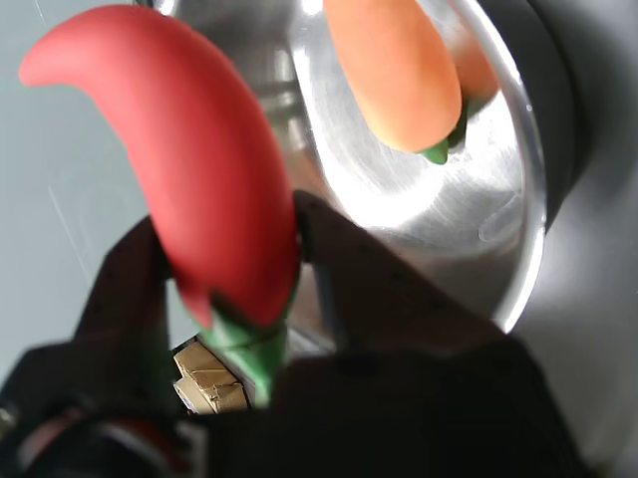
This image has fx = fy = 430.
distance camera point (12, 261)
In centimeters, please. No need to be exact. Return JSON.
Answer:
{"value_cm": 37}
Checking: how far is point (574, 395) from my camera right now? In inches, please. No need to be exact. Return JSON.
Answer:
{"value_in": 9}
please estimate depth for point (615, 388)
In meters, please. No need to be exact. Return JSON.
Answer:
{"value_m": 0.19}
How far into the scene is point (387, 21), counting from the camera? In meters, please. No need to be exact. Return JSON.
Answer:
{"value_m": 0.13}
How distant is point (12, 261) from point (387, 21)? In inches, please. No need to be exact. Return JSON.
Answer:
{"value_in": 17}
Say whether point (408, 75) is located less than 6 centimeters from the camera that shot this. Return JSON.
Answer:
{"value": false}
